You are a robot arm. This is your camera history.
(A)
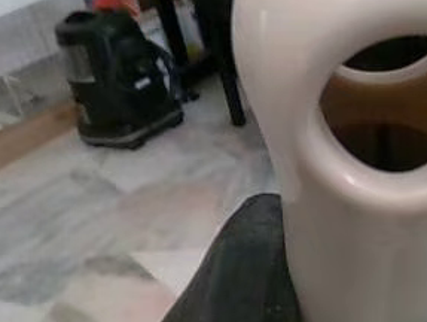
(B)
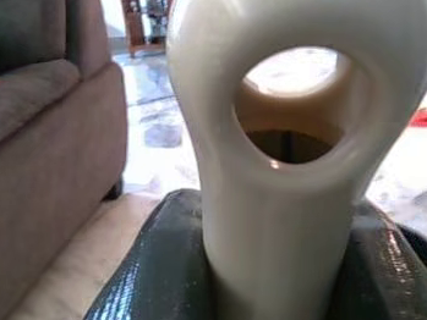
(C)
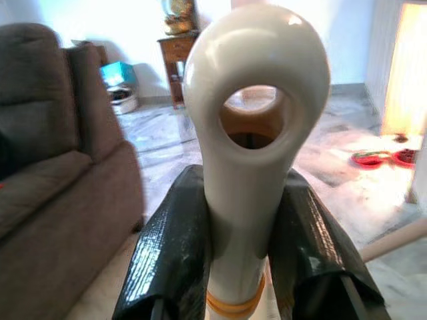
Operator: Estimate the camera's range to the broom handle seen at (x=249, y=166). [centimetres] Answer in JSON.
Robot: {"estimate_cm": 6.1}
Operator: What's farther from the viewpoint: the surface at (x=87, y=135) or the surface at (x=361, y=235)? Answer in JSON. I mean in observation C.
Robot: {"estimate": "surface at (x=361, y=235)"}
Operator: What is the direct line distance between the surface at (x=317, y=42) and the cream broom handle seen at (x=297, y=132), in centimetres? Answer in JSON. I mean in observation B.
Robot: {"estimate_cm": 1.3}
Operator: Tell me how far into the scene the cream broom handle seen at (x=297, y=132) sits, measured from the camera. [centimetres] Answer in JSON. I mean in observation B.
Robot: {"estimate_cm": 6.9}
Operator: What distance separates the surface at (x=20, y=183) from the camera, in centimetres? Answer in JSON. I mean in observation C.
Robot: {"estimate_cm": 73.2}
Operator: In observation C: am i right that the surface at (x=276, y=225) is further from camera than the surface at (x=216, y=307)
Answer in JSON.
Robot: {"estimate": false}
